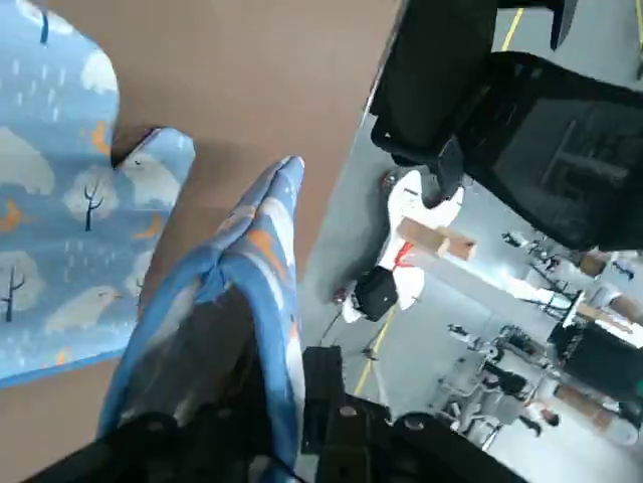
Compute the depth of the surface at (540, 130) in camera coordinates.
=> 109cm
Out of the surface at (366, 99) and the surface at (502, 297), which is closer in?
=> the surface at (366, 99)
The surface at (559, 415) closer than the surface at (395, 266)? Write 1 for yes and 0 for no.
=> 0
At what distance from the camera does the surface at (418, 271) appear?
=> 231cm
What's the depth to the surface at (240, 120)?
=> 35cm
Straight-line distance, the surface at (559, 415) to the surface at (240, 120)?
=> 586cm
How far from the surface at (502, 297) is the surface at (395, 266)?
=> 56cm
